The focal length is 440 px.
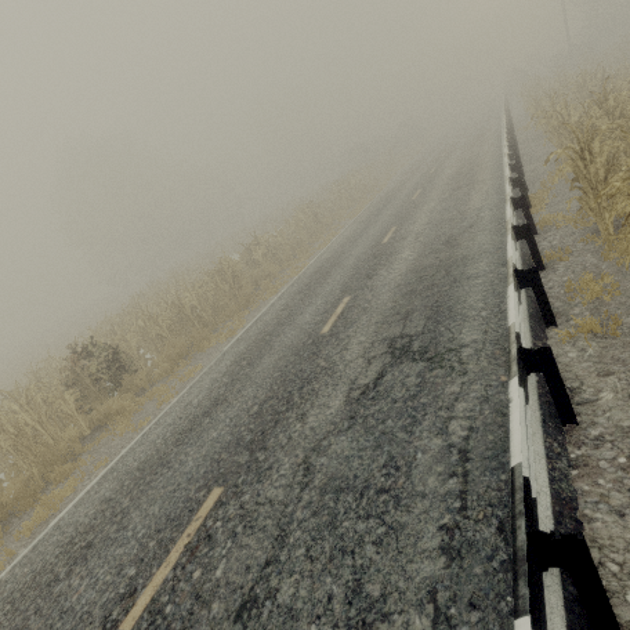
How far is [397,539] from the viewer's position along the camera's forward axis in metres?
3.83

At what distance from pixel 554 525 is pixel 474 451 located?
1027 mm

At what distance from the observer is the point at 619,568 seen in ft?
10.2

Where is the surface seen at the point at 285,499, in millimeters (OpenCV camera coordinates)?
(-342, 2008, 4864)

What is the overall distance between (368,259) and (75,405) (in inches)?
345

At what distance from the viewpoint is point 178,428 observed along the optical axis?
8.07 metres

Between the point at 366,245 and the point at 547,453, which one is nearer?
the point at 547,453

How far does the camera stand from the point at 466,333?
653 cm

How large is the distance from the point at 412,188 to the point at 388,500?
1950 centimetres

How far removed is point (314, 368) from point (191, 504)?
299 centimetres

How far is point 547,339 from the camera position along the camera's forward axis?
581cm

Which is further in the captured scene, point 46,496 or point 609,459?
point 46,496

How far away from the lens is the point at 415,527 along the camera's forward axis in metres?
3.88

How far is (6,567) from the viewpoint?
22.3ft

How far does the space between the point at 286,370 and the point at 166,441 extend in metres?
2.48

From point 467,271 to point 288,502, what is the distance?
5.80 metres

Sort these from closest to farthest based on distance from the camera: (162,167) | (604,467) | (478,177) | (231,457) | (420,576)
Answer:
(420,576)
(604,467)
(231,457)
(478,177)
(162,167)

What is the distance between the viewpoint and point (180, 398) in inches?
384

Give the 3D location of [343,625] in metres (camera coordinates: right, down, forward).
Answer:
(0.20, 2.29, 3.34)

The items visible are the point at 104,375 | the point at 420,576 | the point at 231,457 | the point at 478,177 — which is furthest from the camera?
the point at 478,177

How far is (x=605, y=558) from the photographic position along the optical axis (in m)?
3.18

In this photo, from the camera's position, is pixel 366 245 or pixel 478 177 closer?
pixel 366 245
